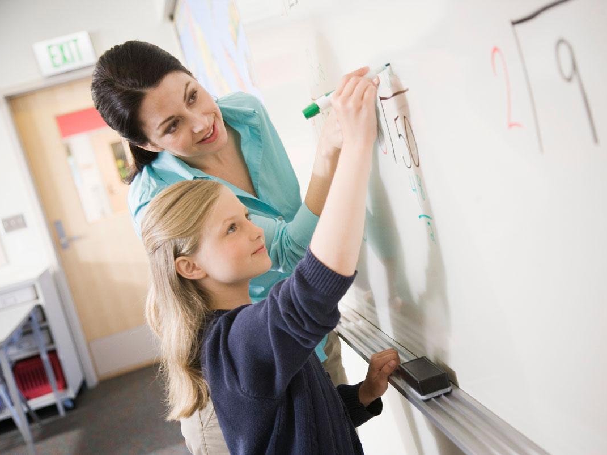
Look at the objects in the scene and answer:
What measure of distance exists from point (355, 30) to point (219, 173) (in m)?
0.48

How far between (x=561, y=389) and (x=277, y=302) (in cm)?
31

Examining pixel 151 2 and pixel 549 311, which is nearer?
pixel 549 311

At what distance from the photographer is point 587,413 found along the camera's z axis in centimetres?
47

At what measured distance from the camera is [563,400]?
49 centimetres

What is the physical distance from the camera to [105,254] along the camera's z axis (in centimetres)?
398

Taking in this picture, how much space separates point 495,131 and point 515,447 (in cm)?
35

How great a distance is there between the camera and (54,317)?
3.59m

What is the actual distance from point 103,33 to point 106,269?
171 cm

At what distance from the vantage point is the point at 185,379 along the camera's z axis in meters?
0.83

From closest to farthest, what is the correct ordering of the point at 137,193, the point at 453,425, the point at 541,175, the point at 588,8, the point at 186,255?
the point at 588,8
the point at 541,175
the point at 453,425
the point at 186,255
the point at 137,193

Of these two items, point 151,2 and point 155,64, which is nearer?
point 155,64

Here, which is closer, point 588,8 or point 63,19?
point 588,8

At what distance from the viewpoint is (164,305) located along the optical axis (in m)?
0.88

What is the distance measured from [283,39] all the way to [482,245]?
2.21 ft

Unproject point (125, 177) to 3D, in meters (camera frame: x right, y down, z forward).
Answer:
(-0.39, -0.11, 1.16)

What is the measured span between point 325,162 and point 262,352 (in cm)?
33

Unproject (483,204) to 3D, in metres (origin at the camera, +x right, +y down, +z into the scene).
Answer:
(0.19, -0.02, 0.54)

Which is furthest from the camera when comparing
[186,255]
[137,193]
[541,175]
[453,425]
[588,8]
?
[137,193]

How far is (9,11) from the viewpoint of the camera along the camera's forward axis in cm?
360

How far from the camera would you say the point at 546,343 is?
0.50 m

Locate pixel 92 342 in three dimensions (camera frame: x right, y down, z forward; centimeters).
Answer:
(-161, 88, 404)

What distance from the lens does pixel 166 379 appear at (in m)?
1.06
